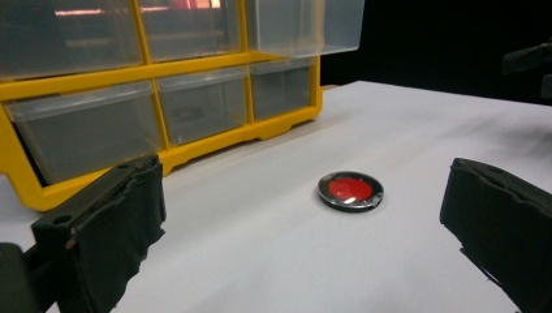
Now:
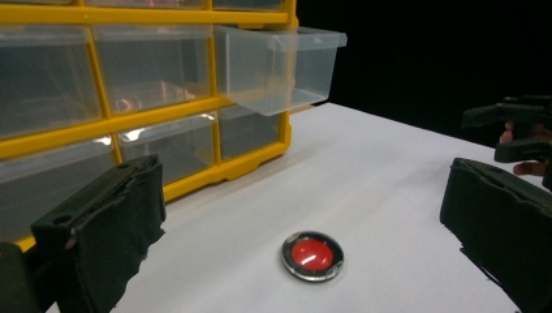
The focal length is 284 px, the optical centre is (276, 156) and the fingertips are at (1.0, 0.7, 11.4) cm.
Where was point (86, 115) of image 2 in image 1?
[128, 58]
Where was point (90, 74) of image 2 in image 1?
[132, 21]
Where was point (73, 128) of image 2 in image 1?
[117, 70]
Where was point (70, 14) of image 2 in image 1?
out of view
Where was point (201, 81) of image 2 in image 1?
[232, 41]
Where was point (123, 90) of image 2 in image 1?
[161, 39]
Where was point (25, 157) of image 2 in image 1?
[77, 93]
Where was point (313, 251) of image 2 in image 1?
[350, 186]
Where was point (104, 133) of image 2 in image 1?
[144, 78]
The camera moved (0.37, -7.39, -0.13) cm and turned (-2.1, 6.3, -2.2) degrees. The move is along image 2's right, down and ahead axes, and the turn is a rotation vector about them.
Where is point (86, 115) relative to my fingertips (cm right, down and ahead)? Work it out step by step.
Match in image 1: (128, 58)
Lens distortion: small
With the camera's turn undone = (128, 58) rotated by (2.1, -6.3, 2.2) degrees = (88, 32)
Shift in y = 32 - 115 = -83 px
Pixels from centre = 32 - 156 = -124 px
Depth = (focal length · move down - pixels from centre · move ahead) / shift = (284 · (-7.39) - (-124) · (-0.13)) / (-83) = (-2098.76 - 16.12) / (-83) = -2114.88 / (-83) = 25.5 cm
Right of the camera ≈ -17.2 cm
Down from the camera ≈ -3.8 cm
Offset = (right, down, depth) - fingertips = (-17.2, -3.8, 25.5) - (1.0, 0.7, 11.4) = (-18.2, -4.5, 14.1) cm
Between the fingers? no
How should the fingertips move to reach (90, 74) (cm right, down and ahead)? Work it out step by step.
Match in image 1: (132, 21)
Lens distortion: small
With the camera's turn undone = (132, 21) rotated by (2.1, -6.3, 2.2) degrees = (93, -8)
Shift in y = -8 - 74 = -82 px
Pixels from centre = -8 - 156 = -164 px
Depth = (focal length · move down - pixels from centre · move ahead) / shift = (284 · (-7.39) - (-164) · (-0.13)) / (-82) = (-2098.76 - 21.32) / (-82) = -2120.08 / (-82) = 25.9 cm
Right of the camera ≈ -17.2 cm
Down from the camera ≈ -7.6 cm
Offset = (right, down, depth) - fingertips = (-17.2, -7.6, 25.9) - (1.0, 0.7, 11.4) = (-18.2, -8.3, 14.5) cm
Between the fingers? no
